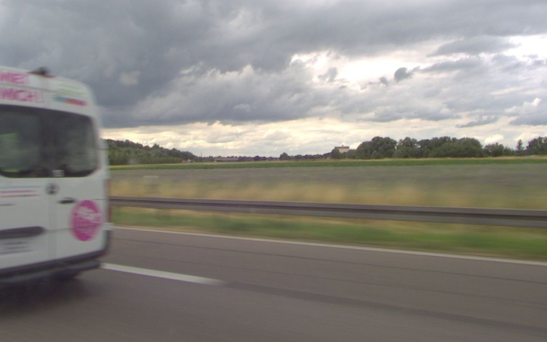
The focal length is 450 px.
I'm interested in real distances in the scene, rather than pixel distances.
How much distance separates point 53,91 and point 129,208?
1.42 metres

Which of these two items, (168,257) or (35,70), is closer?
(35,70)

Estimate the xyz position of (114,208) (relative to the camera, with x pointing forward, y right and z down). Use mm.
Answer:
(4603, -1664, 380)

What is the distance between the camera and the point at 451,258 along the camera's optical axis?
7.98 metres

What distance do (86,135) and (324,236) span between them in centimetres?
564

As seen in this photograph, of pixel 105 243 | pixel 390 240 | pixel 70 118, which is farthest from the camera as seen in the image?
pixel 390 240

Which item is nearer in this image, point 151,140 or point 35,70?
point 35,70

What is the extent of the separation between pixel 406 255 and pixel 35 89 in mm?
6529

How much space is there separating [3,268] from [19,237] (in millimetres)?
300

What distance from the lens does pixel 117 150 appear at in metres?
4.99

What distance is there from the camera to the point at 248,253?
8.25 meters

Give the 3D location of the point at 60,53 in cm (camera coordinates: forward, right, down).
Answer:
(419, -205, -108)

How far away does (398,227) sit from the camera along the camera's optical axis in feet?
39.7

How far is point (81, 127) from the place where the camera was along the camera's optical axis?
600cm

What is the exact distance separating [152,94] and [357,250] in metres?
5.03

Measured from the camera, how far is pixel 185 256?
787 cm

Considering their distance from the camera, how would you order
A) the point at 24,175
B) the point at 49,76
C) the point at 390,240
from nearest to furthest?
1. the point at 24,175
2. the point at 49,76
3. the point at 390,240

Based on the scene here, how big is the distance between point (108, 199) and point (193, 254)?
366 cm

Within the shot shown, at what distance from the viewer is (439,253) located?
8.46 meters

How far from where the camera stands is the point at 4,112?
397 cm

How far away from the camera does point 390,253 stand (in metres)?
8.29

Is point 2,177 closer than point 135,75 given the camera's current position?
Yes

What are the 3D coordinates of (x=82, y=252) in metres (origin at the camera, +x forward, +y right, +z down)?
(4.23, -1.84, 0.76)
